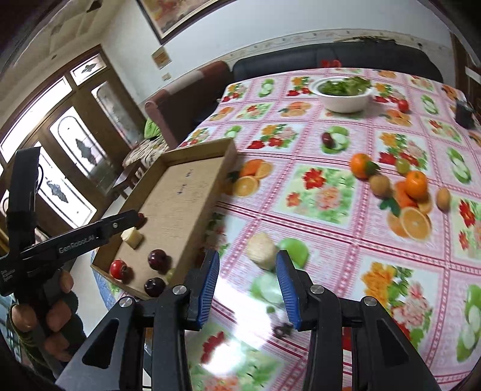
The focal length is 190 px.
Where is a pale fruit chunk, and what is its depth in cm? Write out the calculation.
Location: (262, 248)
Opposite edges: (253, 262), (273, 241)
Apparent size = sqrt((273 - 253)**2 + (262 - 241)**2) = 29 px
Physical size ~ 2.7 cm
Distance from the camera = focal length * physical size / apparent size = 190 * 2.7 / 29 = 17.7 cm
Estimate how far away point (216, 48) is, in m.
1.432
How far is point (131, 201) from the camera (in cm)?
33.6
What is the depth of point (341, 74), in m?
0.373
